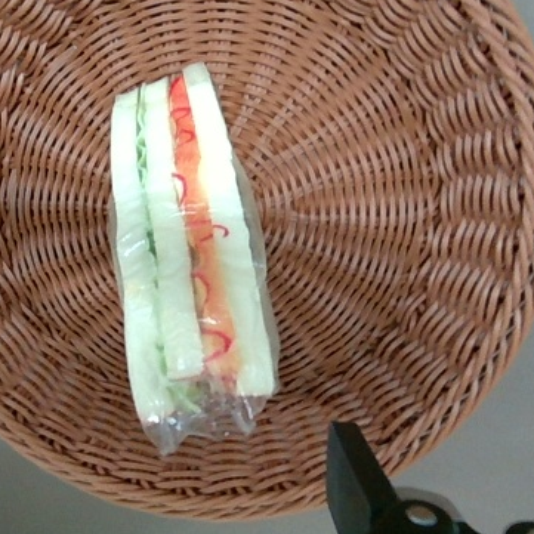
The gap from the gripper tips to the basket located at [373, 62] is around 19.5 centimetres.
